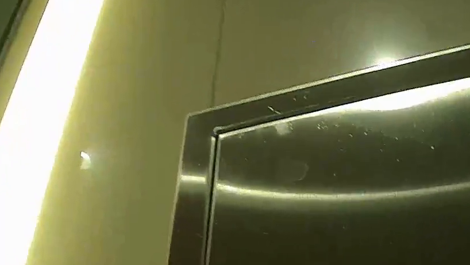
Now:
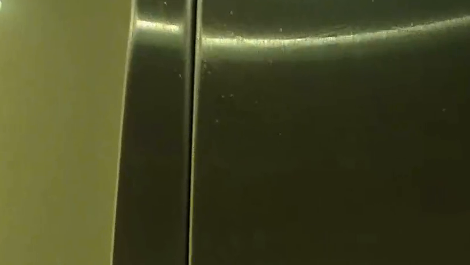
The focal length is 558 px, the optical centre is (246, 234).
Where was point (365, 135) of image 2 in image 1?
out of view
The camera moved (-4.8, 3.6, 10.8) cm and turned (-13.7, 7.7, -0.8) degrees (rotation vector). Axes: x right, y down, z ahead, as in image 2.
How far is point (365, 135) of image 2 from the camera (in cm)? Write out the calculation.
In image 1: out of view, so can't triangulate
Depth ≈ 17.3 cm
